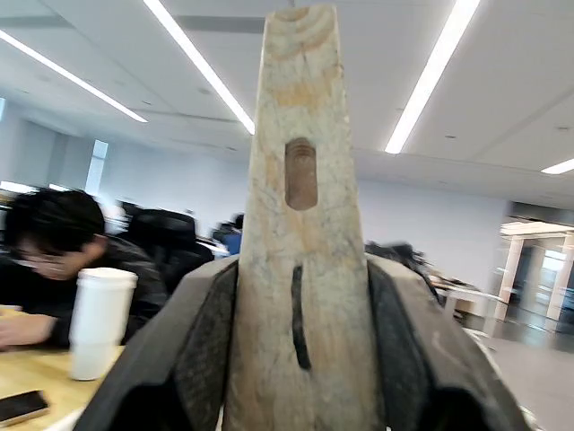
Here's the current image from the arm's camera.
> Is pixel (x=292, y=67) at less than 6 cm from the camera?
no
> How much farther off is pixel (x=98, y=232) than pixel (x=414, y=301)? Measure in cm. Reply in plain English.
By about 68.3 cm.
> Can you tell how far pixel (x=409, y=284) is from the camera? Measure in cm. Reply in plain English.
Roughly 6.9 cm from the viewpoint.
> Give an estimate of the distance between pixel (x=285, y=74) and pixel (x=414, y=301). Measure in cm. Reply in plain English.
Best guess: 9.8 cm.
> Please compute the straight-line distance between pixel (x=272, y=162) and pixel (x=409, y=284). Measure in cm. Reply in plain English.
My estimate is 5.9 cm.
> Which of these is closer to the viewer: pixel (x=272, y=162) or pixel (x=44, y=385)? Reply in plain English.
It's pixel (x=272, y=162).
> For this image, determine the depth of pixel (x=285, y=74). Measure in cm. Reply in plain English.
11.0 cm.
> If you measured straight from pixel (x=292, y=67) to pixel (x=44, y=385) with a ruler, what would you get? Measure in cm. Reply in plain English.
I'd say 67.8 cm.
